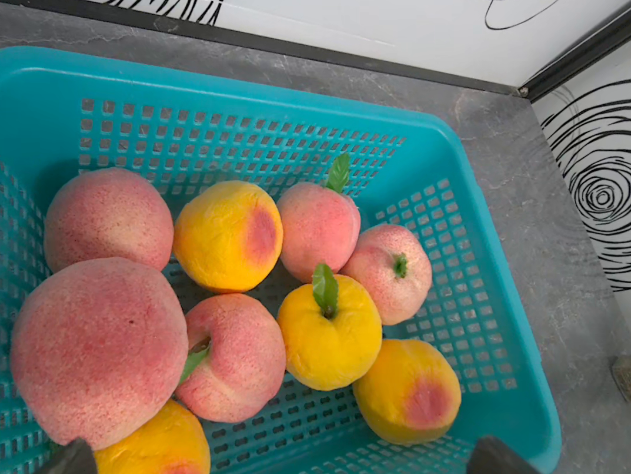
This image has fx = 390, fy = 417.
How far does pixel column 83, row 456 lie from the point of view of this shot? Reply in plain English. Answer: Roughly 8.5cm.
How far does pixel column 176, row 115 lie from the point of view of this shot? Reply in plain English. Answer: Roughly 23.4cm.
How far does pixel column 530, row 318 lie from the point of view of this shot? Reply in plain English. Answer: Roughly 52.1cm.
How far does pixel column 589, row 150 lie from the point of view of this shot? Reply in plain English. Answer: Roughly 72.7cm.
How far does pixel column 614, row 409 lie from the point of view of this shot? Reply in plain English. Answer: Roughly 55.3cm.
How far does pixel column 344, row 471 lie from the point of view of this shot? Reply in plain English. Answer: Roughly 27.6cm.
